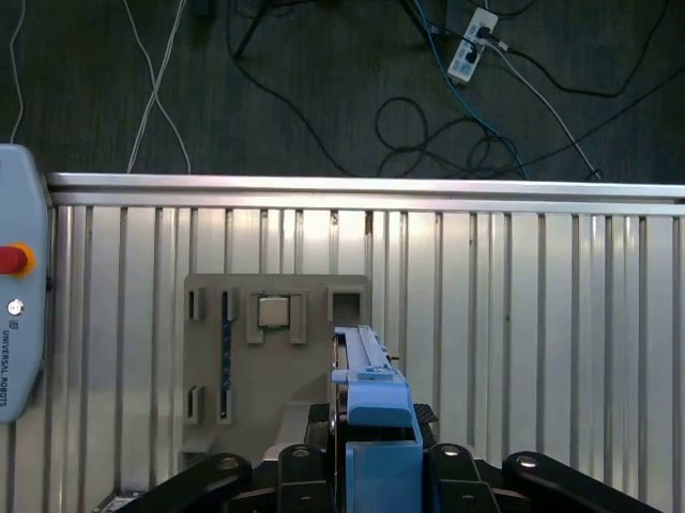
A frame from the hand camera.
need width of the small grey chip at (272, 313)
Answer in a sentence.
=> The small grey chip at (272, 313) is approximately 3.2 centimetres in width.
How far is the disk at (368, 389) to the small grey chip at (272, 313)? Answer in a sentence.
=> The distance from the disk at (368, 389) to the small grey chip at (272, 313) is 34.4 centimetres.
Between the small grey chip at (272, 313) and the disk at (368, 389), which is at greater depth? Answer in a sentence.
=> Of the small grey chip at (272, 313) and the disk at (368, 389), the one sitting further away is the small grey chip.
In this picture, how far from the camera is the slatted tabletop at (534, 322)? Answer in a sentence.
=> Measured from the camera, the slatted tabletop at (534, 322) is 48.8 centimetres away.
